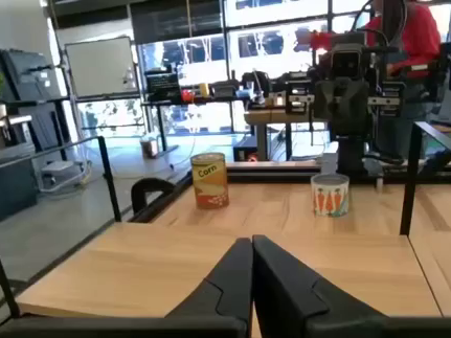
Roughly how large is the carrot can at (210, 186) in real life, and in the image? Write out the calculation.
Actual span ~ 10.6 cm
Opposite edges: (207, 153), (213, 208)
Span in the image = sqrt((213 - 207)**2 + (208 - 153)**2) = 55 px
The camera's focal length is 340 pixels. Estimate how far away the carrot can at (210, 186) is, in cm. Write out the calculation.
Depth = focal length * actual span / span in the image = 340 * 10.6 / 55 = 65.5 cm
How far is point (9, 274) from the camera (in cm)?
214.6
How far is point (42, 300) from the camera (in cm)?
35.0
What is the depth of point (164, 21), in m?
4.16
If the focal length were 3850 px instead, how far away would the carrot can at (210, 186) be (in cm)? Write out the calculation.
Depth = focal length * actual span / span in the image = 3850 * 10.6 / 55 = 742.0 cm
